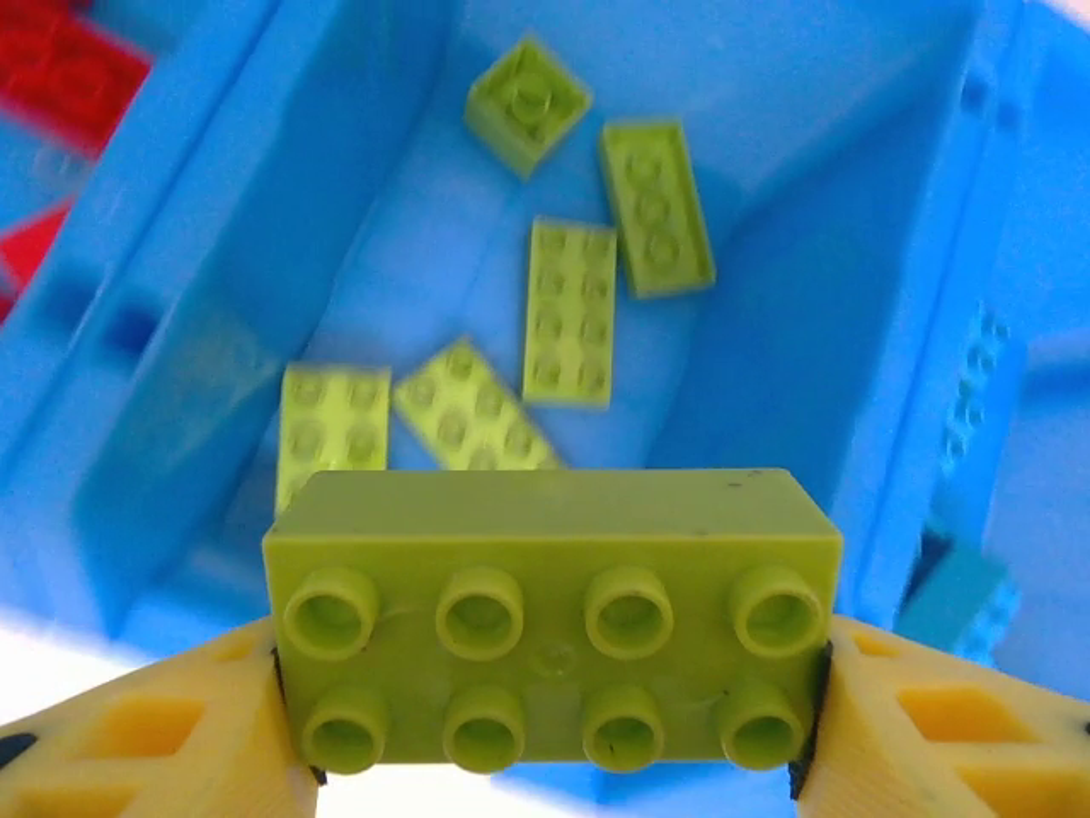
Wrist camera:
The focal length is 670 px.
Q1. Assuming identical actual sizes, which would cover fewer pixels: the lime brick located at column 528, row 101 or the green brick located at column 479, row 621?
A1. the lime brick

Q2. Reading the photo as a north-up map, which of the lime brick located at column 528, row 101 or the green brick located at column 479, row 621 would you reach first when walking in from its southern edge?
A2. the green brick

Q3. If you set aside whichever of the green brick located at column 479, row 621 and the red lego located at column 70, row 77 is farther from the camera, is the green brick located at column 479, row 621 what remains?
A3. yes

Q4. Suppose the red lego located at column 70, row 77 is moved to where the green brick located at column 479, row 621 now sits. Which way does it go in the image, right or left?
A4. right

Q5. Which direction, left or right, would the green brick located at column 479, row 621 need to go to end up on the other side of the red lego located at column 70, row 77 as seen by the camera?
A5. left

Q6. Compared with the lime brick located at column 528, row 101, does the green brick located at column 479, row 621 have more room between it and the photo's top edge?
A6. yes

